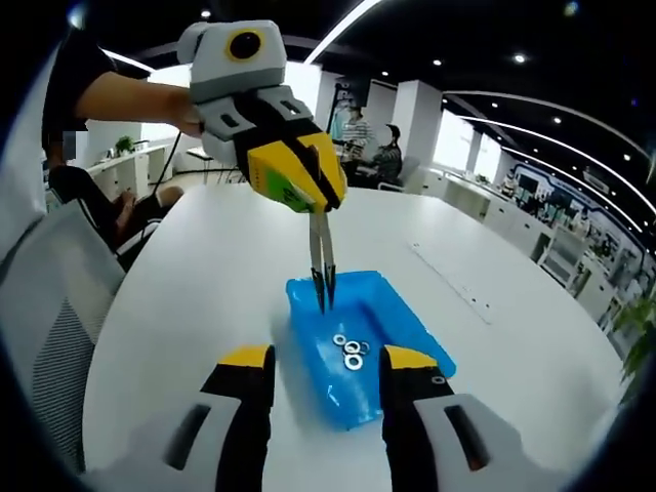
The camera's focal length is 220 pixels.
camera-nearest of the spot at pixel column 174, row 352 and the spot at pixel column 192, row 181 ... The spot at pixel column 174, row 352
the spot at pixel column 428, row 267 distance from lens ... 0.41 m
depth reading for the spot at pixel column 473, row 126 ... 4.20 m
